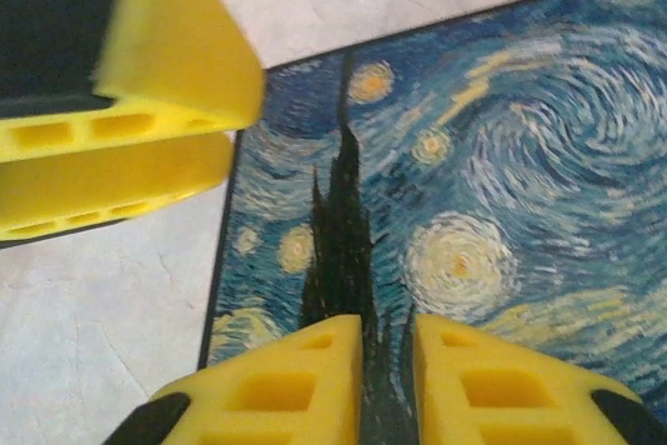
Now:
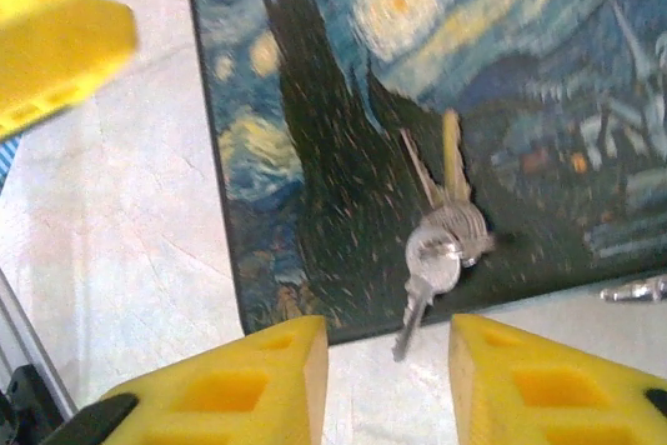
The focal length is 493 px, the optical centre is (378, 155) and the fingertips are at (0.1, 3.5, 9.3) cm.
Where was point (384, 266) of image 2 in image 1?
out of view
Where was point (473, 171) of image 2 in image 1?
out of view
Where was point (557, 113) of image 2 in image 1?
out of view
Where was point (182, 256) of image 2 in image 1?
[118, 366]
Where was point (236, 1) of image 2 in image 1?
[283, 177]
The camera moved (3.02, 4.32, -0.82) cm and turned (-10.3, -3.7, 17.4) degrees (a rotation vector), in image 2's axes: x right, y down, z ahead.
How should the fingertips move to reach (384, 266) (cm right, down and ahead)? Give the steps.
In image 1: out of view, so can't triangulate
Estimated depth ≈ 13.9 cm
Right of the camera = (x − centre x) × depth ÷ focal length = (384 − 378) × 13.9 ÷ 493 = 0.2 cm
Down from the camera = (y − centre y) × depth ÷ focal length = (266 − 155) × 13.9 ÷ 493 = 3.1 cm
Offset = (right, down, depth) − fingertips = (0.2, 3.1, 13.9) − (0.1, 3.5, 9.3) = (0.1, -0.4, 4.6) cm
Between the fingers? no
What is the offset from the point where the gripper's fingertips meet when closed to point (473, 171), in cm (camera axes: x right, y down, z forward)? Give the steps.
In image 1: out of view, so can't triangulate
Estimated depth ≈ 12.9 cm
Right of the camera = (x − centre x) × depth ÷ focal length = (473 − 378) × 12.9 ÷ 493 = 2.5 cm
Down from the camera = (y − centre y) × depth ÷ focal length = (171 − 155) × 12.9 ÷ 493 = 0.4 cm
Offset = (right, down, depth) − fingertips = (2.5, 0.4, 12.9) − (0.1, 3.5, 9.3) = (2.4, -3.1, 3.6) cm
Between the fingers? no
